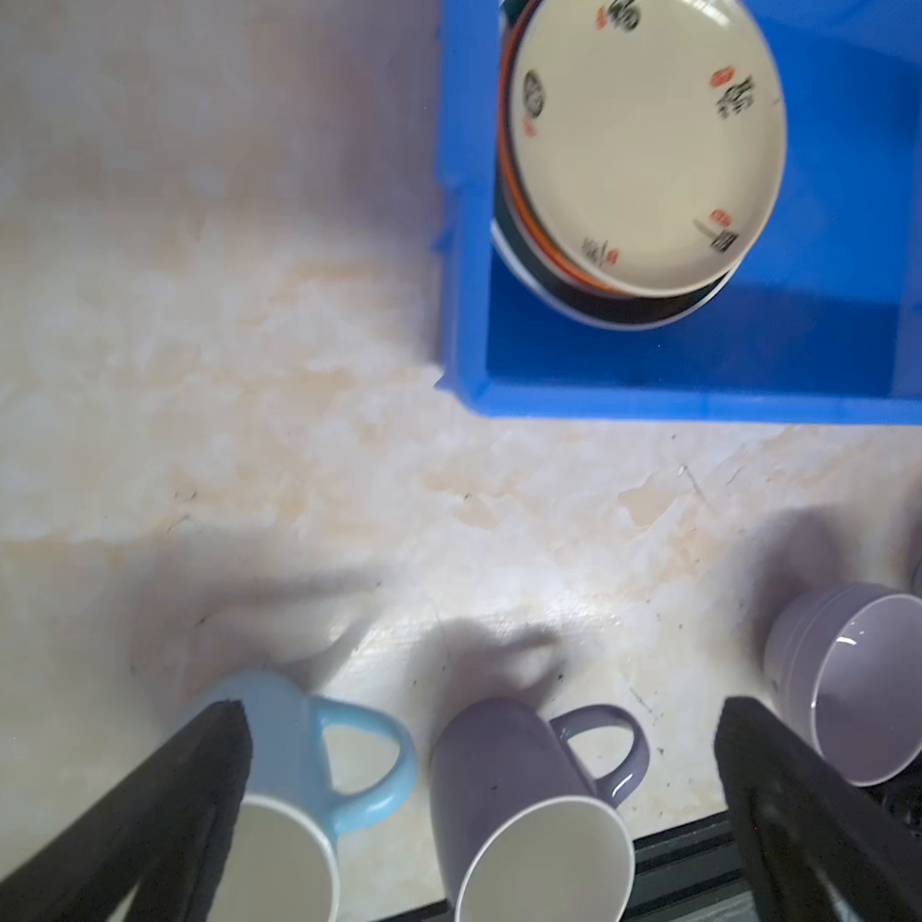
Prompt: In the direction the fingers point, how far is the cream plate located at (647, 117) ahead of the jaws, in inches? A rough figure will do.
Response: 10 in.

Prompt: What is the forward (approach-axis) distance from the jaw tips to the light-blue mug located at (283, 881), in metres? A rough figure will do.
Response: 0.04 m.

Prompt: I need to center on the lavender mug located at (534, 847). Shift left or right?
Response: Right.

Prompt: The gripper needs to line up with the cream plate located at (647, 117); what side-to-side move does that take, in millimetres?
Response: Right 94 mm.

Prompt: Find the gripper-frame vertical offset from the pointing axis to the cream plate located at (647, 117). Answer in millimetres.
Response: Up 109 mm.

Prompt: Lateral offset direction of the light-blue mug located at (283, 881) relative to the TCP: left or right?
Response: Left.

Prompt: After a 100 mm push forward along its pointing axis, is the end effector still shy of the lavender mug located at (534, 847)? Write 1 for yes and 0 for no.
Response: 0

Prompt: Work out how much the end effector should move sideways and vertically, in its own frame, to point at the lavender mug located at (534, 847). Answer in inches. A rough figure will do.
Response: Right 1 in; down 8 in.

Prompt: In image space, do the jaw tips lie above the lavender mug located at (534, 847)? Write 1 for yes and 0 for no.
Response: 1.

